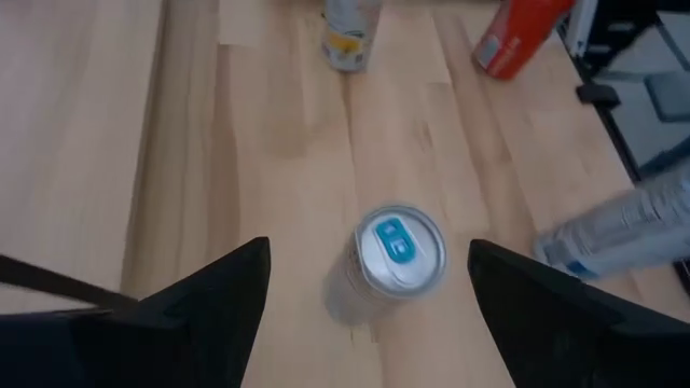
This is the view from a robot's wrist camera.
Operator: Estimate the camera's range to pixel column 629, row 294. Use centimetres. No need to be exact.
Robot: 35 cm
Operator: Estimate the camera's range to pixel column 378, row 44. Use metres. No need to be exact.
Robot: 0.44 m
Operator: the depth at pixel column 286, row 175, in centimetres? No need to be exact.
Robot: 34 cm
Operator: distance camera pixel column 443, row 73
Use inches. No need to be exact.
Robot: 17 in
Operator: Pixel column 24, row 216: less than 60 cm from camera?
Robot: Yes
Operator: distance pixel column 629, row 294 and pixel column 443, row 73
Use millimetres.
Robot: 313 mm
